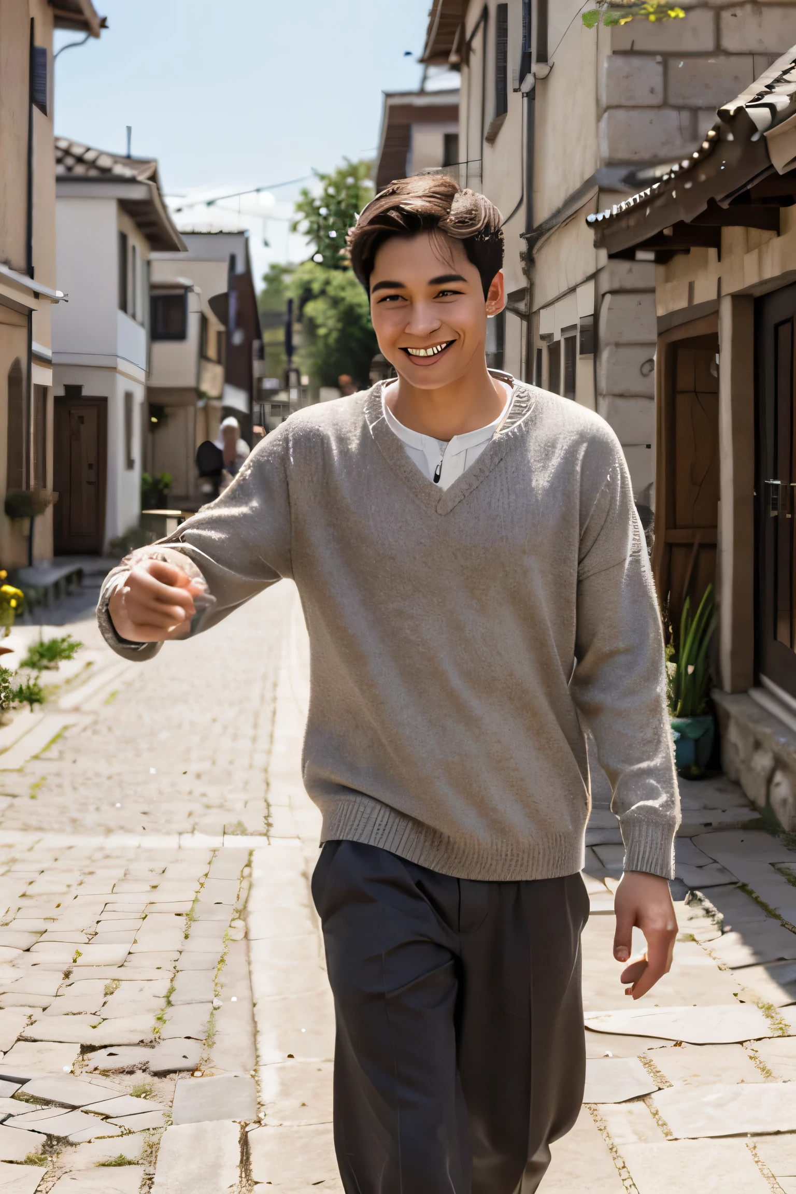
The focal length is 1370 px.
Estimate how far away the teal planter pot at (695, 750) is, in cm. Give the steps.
Edges: (692, 716), (692, 778)
Real size ≈ 33.0 cm
Size in the image = 778 − 716 = 62 px
Distance = focal length × real size ÷ size in the image = 1370 × 33.0 ÷ 62 = 729.2 cm
